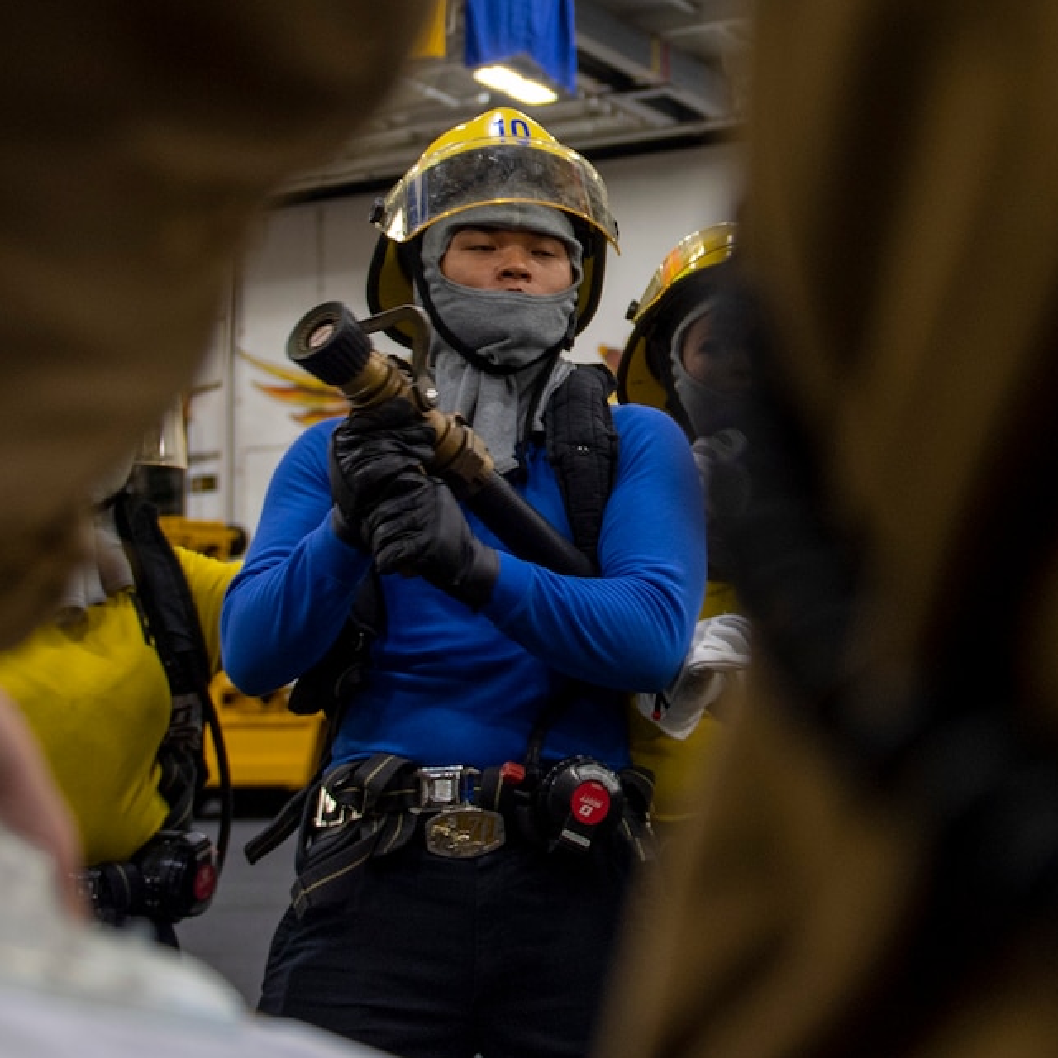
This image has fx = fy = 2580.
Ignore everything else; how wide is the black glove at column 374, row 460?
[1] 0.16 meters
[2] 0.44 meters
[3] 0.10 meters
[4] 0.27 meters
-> 3
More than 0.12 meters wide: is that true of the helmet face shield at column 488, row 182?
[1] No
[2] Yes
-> 2
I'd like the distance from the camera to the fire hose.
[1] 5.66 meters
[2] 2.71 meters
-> 2
